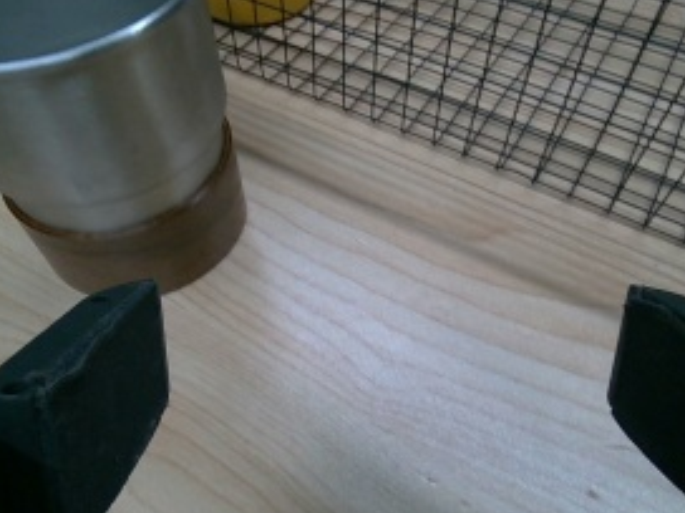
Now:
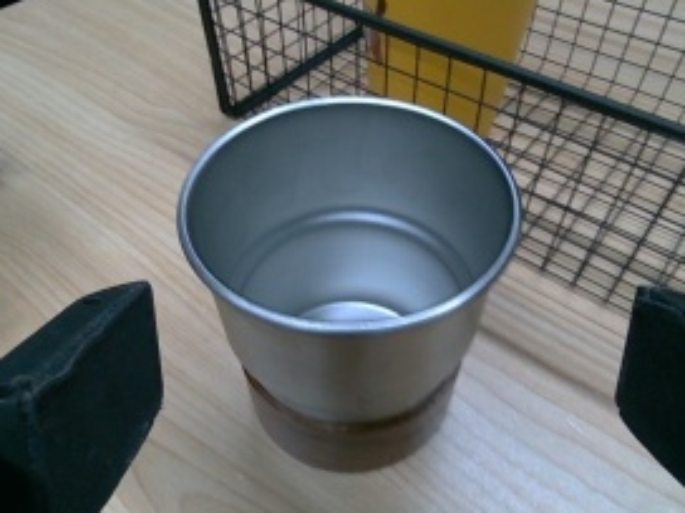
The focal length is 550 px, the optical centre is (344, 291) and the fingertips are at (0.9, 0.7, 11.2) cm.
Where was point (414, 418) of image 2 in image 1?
[189, 212]
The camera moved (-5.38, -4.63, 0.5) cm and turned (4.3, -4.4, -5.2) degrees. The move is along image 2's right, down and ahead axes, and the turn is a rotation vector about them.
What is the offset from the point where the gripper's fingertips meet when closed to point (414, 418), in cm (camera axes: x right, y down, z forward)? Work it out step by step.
Match in image 1: (189, 212)
Lens distortion: small
With the camera's turn undone = (189, 212) rotated by (-4.3, 4.4, 5.2) degrees = (240, 243)
Parallax in y = 243 − 418 = -175 px
Pixels from centre = 243 − 291 = -48 px
Depth = (focal length × move down − pixels from centre × move ahead) / parallax = (550 × (-4.63) − (-48) × 0.5) / (-175) = (-2546.5 − (-24)) / (-175) = -2522.5 / (-175) = 14.4 cm
Right of the camera = (x − centre x) × depth / focal length = (414 − 344) × 14.4 / 550 = 1.8 cm
Down from the camera = (y − centre y) × depth / focal length = (418 − 291) × 14.4 / 550 = 3.3 cm
From the fingertips = (right, down, depth) − fingertips = (1.8, 3.3, 14.4) − (0.9, 0.7, 11.2) = (0.9, 2.6, 3.2) cm
Is that point where the fingertips would close? no
